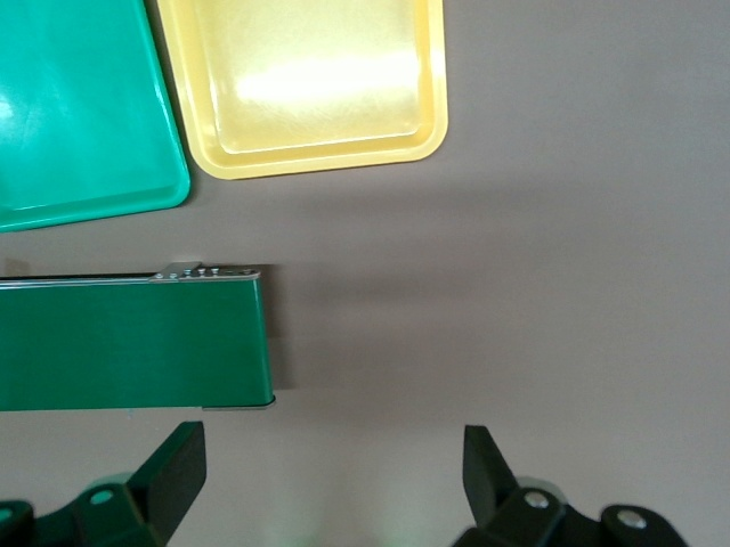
Tell me which of pixel (179, 437) and pixel (408, 433) is more distant from the lens.
A: pixel (179, 437)
B: pixel (408, 433)
=> B
How far off is pixel (179, 437) from pixel (299, 104)?
A: 15.8 inches
B: 9.4 inches
C: 3.3 inches
D: 5.6 inches
=> A
What's the distance from my viewpoint to pixel (251, 451)?
A: 23.9 inches
B: 50.1 inches
=> A
Give an estimate of the distance between pixel (430, 310) and pixel (408, 433).
A: 7.1 inches
B: 3.4 inches
=> A
i need the depth for pixel (292, 434)
A: 11.4 inches
B: 23.5 inches
=> B
Find the depth of pixel (299, 104).
A: 8.6 inches
B: 18.3 inches
C: 38.8 inches
=> B
How far away does pixel (374, 275) sit from the point where this was shot?
A: 134.4 inches
B: 38.5 inches
C: 72.0 inches
D: 20.6 inches
=> D
Estimate depth: pixel (430, 310).
A: 21.2 inches
B: 78.0 inches
C: 149.8 inches
D: 40.6 inches
=> A
